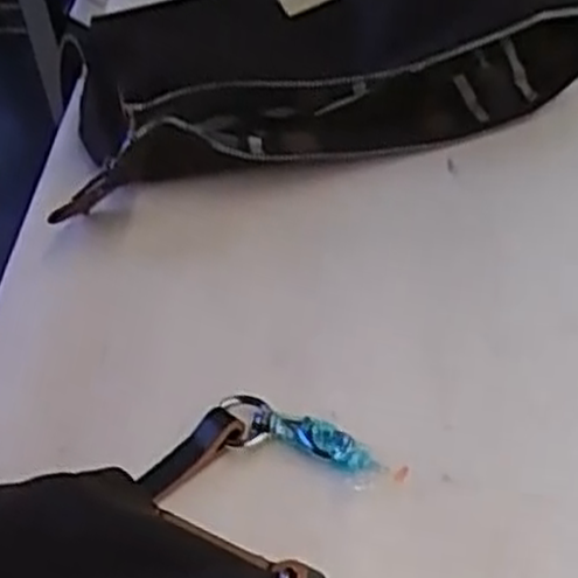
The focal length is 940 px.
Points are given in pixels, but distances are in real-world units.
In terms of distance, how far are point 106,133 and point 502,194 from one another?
17.4cm

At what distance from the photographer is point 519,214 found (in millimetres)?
416

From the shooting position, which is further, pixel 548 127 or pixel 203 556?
pixel 548 127

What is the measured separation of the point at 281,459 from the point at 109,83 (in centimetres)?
18.1

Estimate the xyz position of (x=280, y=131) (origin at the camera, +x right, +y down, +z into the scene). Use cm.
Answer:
(-0.3, -6.9, 42.6)

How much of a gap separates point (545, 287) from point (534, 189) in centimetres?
6.0

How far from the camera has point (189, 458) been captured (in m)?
0.319

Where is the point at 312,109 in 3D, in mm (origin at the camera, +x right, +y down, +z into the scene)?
(11, -80, 430)

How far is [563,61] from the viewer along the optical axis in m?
0.429

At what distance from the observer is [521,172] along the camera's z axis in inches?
16.86

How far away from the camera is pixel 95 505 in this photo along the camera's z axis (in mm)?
265

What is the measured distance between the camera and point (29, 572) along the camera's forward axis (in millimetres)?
265

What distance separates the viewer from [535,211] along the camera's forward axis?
0.415 meters

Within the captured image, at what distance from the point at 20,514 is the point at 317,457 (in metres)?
0.099

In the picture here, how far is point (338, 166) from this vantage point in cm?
42.4

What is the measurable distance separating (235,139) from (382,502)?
179mm

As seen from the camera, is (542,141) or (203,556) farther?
(542,141)

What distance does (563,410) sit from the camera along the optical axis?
33.4 cm

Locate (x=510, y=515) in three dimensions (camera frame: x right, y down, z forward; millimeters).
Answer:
(73, 74, 300)

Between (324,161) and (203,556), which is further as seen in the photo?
(324,161)

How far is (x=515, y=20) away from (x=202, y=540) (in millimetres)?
267
